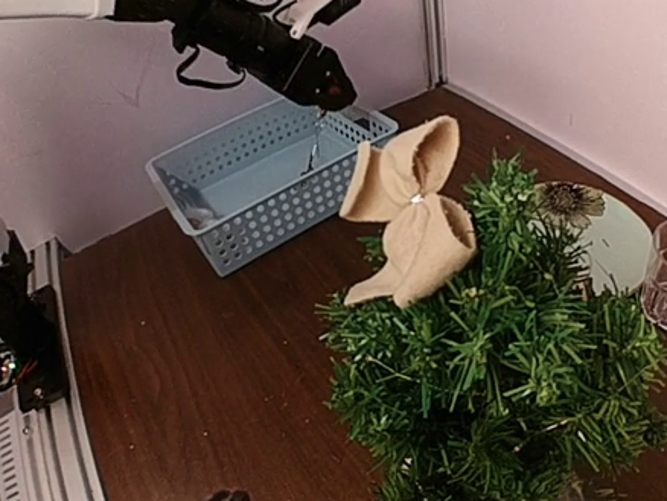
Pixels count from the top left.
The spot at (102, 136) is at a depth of 704 millimeters.
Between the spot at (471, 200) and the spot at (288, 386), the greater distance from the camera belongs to the spot at (288, 386).
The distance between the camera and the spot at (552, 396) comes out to 150 millimeters.
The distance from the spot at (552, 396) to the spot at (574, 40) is 609 millimeters.
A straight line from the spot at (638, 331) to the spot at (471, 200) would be 98 millimeters long.
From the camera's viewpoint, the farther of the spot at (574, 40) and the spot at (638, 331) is the spot at (574, 40).
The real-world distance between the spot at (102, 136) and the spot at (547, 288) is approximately 690 millimeters.
